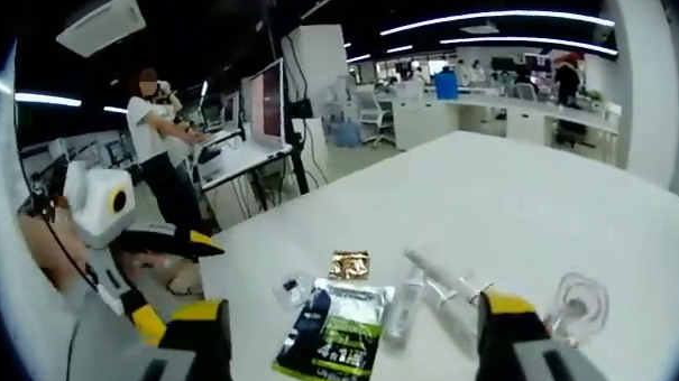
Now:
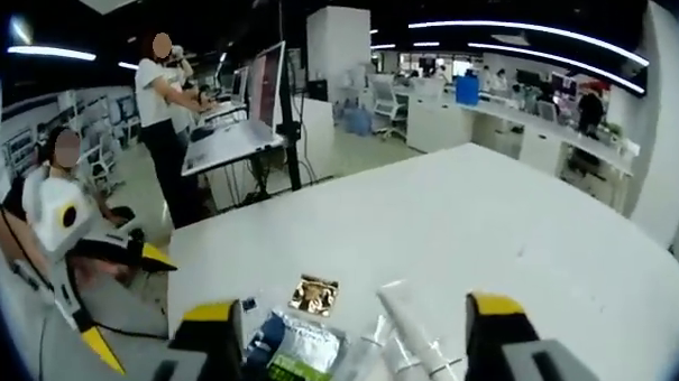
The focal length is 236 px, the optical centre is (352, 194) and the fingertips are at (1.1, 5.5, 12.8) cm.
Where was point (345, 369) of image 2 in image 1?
[395, 311]
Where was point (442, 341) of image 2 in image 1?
[471, 275]
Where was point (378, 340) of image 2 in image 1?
[418, 282]
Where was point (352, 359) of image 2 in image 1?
[401, 300]
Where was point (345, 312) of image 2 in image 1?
[380, 273]
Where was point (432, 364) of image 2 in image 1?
[468, 293]
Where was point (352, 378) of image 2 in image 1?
[405, 315]
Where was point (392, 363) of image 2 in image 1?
[432, 302]
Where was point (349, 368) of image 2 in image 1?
[400, 308]
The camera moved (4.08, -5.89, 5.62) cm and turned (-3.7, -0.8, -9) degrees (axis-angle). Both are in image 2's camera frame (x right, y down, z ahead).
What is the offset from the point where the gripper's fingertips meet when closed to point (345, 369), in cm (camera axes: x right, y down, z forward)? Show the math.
In image 1: (395, 311)
Lens distortion: too large to triangulate
Depth ≈ 20.0 cm
Right of the camera ≈ -0.8 cm
Down from the camera ≈ 18.6 cm
From the fingertips = (right, down, depth) - fingertips = (-0.8, 18.6, 20.0) - (1.1, 5.5, 12.8) = (-1.9, 13.1, 7.2) cm
Between the fingers? no
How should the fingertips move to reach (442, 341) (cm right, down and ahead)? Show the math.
In image 1: (471, 275)
Lens distortion: too large to triangulate
Depth ≈ 22.0 cm
Right of the camera ≈ 10.4 cm
Down from the camera ≈ 17.0 cm
From the fingertips = (right, down, depth) - fingertips = (10.4, 17.0, 22.0) - (1.1, 5.5, 12.8) = (9.3, 11.5, 9.2) cm
Between the fingers? no
